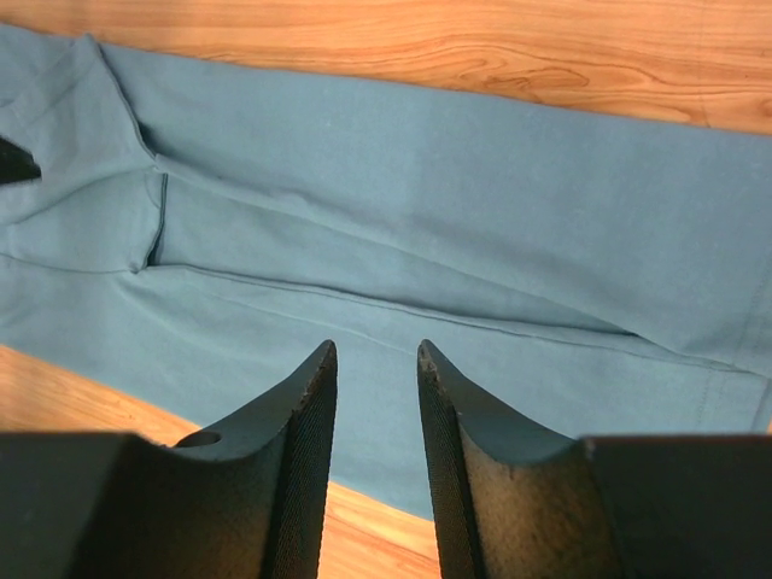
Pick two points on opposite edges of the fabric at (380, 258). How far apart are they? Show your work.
True size ≈ 26.8 cm
Edges: (346, 485), (406, 85)
Size in the image = √((406 − 346)² + (485 − 85)²) = 404 px
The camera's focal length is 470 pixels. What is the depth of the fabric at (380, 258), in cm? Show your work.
Depth = focal length × true size ÷ size in the image = 470 × 26.8 ÷ 404 = 31.2 cm
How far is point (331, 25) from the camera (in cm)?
28.9
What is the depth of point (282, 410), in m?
0.088
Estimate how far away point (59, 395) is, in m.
0.445
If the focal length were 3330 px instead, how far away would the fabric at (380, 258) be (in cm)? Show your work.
Depth = focal length × true size ÷ size in the image = 3330 × 26.8 ÷ 404 = 220.9 cm
